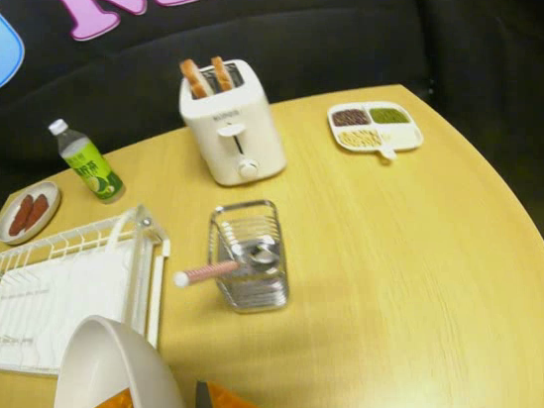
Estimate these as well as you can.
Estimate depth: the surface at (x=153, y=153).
It's 66.3 centimeters away.
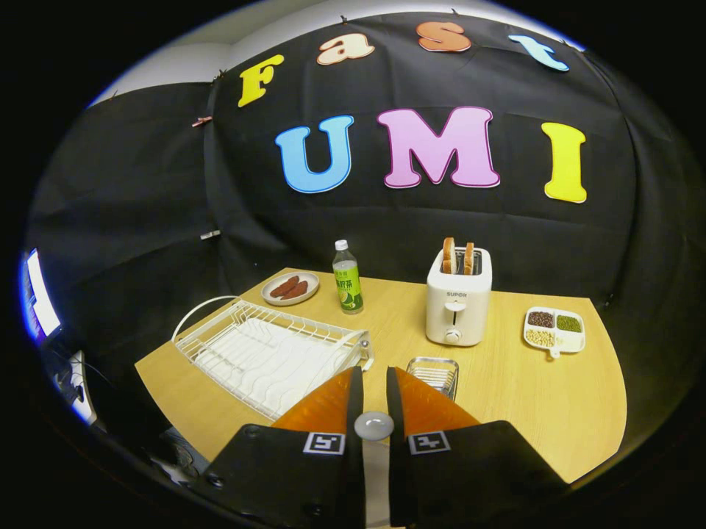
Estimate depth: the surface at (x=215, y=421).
It's 29.5 centimeters away.
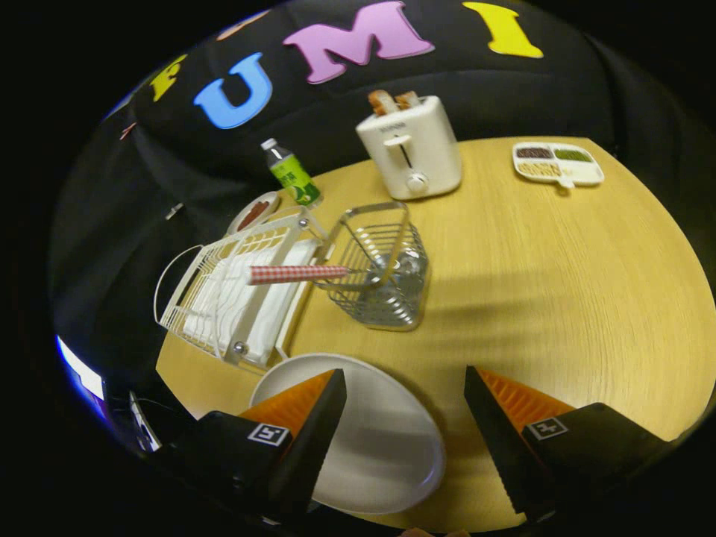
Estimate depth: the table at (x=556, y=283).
It's 18.2 centimeters away.
